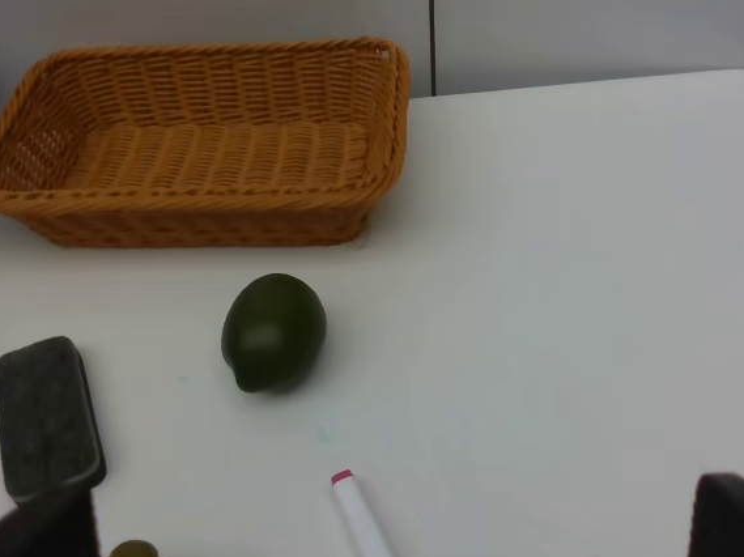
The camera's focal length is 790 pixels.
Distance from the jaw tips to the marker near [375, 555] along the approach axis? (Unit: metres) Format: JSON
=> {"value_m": 0.212}
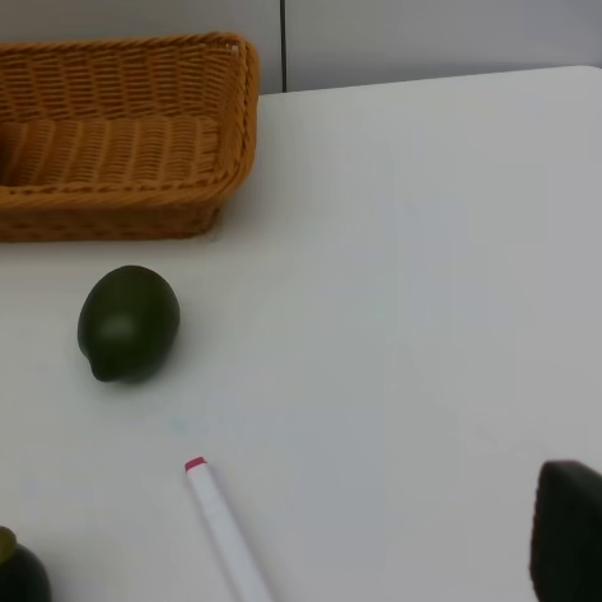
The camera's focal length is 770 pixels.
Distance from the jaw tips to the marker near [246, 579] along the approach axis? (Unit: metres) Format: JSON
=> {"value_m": 0.192}
